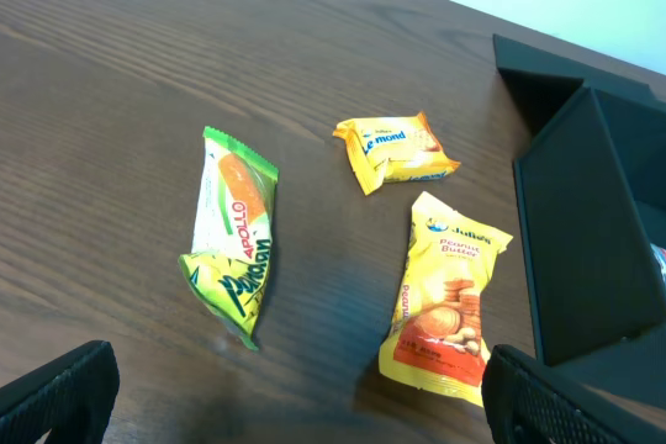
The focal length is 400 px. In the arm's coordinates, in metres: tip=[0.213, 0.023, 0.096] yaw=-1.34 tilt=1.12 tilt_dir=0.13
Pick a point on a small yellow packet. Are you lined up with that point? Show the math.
Small yellow packet: at (225, 267)
Where the gripper would land, going straight down: (245, 439)
Offset right in the picture ≈ -0.019 m
Offset up in the picture ≈ 0.070 m
Picture right, in the arm's axes = (cos(yaw), sin(yaw)) = (cos(-1.34), sin(-1.34)) = (0.229, -0.973)
Picture up, in the arm's axes = (-sin(yaw), cos(yaw)) = (0.973, 0.229)
Move = offset right * picture right + offset up * picture up = -0.019 * (0.229, -0.973) + 0.070 * (0.973, 0.229) = (0.064, 0.035) m
New position = tip + move = (0.213, 0.023) + (0.064, 0.035) = (0.277, 0.058) m
Distance to move = sqrt(0.064^2 + 0.035^2) = 0.073 m
Lined up (within 0.02 m)? 0.073 >= 0.02, so no
